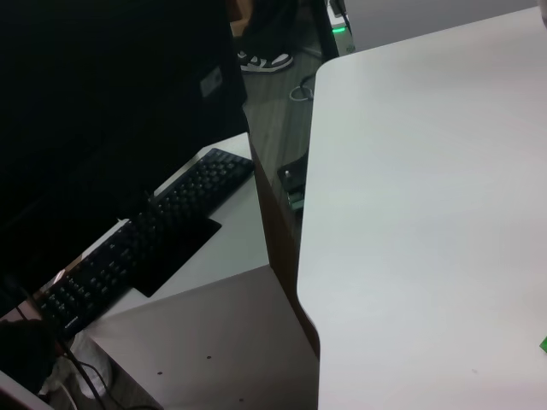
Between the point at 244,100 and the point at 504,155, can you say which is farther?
the point at 244,100

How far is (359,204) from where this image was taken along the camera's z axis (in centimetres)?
49.7

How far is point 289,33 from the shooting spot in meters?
2.283

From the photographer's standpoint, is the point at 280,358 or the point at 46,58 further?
the point at 280,358

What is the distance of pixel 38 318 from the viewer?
0.777 meters

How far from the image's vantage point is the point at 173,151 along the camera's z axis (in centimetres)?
81.1

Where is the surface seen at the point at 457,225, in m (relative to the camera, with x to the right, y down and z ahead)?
(0.153, 0.015, 0.444)

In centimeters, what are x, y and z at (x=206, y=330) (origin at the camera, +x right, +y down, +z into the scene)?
(-12.0, 20.3, 86.4)

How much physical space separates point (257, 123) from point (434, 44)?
1388 millimetres

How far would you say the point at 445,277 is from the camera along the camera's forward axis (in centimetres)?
41.3

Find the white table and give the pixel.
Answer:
(426, 213)

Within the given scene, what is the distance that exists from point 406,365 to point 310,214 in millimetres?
181

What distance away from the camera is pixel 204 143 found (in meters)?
0.860

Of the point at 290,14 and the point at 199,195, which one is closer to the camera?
the point at 199,195

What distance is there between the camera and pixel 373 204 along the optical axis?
0.492 m

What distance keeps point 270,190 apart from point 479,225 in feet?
2.088

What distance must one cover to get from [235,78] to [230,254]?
0.290 meters

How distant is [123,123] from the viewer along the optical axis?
714mm

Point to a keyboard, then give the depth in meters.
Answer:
[138, 247], 0.838 meters
